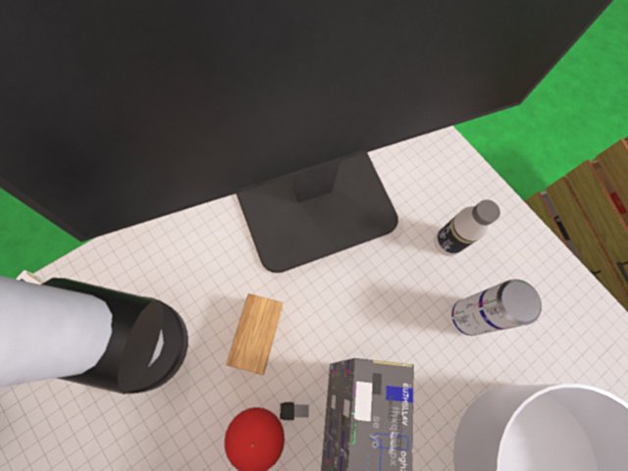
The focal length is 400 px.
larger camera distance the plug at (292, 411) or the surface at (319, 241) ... surface at (319, 241)
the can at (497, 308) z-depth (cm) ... 45.1
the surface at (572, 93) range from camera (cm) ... 195.7
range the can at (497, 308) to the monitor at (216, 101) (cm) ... 36.8
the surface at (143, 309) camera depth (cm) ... 36.5
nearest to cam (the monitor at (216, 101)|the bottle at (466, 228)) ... monitor
